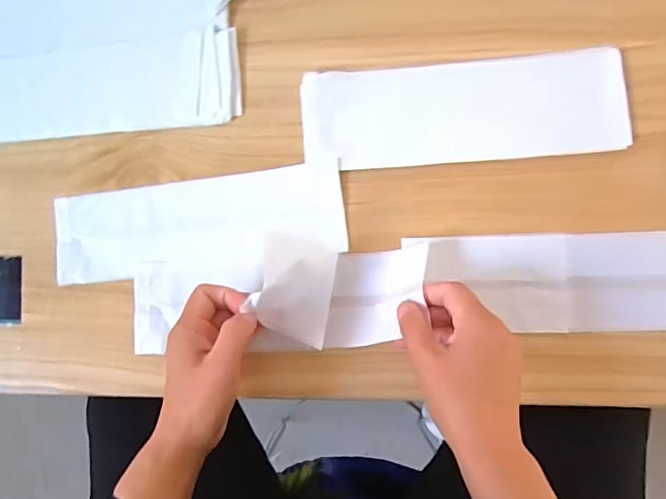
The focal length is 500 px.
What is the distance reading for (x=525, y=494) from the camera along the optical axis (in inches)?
10.72

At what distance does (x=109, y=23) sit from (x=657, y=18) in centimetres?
46.5

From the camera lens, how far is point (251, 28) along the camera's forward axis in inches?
17.36

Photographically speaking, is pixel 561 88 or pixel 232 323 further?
pixel 561 88

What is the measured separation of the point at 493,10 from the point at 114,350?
0.43m

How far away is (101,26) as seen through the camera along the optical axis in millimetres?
449

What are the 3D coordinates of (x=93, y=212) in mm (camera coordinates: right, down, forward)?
(-209, -32, 416)

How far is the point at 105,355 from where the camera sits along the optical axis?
0.40 meters

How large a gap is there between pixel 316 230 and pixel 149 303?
0.502ft

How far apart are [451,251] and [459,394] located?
0.13 metres

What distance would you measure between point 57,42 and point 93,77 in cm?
4.8

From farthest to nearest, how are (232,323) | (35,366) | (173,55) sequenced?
1. (173,55)
2. (35,366)
3. (232,323)

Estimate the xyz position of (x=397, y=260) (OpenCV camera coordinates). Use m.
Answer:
(0.051, 0.009, 0.406)

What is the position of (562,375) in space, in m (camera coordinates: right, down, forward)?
(0.171, 0.096, 0.387)

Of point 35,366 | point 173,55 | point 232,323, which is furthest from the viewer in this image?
point 173,55

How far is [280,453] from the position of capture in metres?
0.87

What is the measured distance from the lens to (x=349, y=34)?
1.475 feet

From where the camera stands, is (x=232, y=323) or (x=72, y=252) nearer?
(x=232, y=323)

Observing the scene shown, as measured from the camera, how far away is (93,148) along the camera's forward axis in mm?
427

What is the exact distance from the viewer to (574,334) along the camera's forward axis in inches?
15.56

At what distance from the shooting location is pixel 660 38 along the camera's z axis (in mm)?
431

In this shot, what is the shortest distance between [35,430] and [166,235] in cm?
93.7
